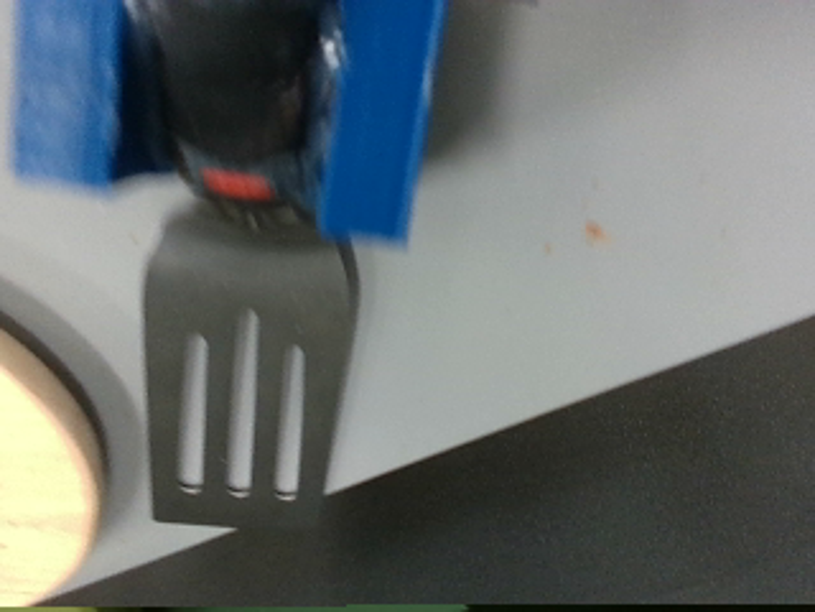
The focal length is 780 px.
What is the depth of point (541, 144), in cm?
14.9
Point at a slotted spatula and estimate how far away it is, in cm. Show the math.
Position in the image: (250, 312)
Opposite edges: (148, 369), (347, 369)
Apparent size = 347 − 148 = 199 px
True size ≈ 4.4 cm
Depth = focal length × true size ÷ apparent size = 780 × 4.4 ÷ 199 = 17.2 cm
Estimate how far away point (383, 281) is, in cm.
16.5
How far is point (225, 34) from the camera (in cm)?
8.8
